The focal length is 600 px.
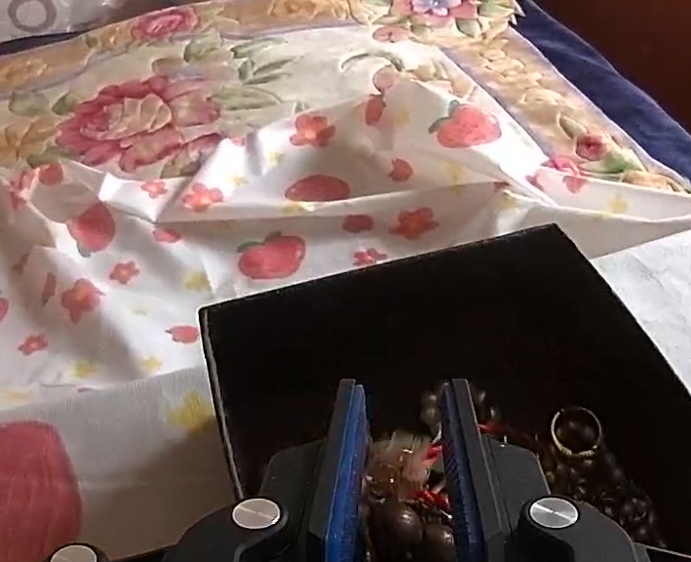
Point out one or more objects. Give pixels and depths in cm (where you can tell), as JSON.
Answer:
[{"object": "flower charm", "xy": [397, 469], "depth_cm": 16.4}, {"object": "strawberry blanket", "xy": [17, 396]}, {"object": "gold ring", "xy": [577, 430]}, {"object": "black box", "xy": [611, 328], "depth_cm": 18.0}]

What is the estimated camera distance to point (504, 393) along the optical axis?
21.6 centimetres

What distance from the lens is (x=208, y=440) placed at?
8.32 inches

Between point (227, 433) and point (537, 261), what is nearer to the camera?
point (227, 433)

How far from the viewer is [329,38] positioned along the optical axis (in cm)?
105.7

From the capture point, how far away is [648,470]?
17.0cm

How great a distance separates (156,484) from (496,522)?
154 mm

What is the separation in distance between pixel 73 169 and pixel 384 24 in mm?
673

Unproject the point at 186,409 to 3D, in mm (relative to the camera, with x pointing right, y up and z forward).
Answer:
(-61, -49, 220)

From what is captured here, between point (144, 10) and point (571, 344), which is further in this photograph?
point (144, 10)

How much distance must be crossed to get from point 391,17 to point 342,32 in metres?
0.120

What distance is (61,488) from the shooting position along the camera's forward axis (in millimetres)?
195

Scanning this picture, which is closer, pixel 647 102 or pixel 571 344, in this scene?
pixel 571 344

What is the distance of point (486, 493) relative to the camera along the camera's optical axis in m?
0.084

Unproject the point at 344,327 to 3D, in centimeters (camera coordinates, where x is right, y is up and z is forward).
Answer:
(0.0, -1.5, 19.6)

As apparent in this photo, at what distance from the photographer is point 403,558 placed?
0.145 metres

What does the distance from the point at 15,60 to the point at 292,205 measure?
77.6cm

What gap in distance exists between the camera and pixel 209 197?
0.710 meters
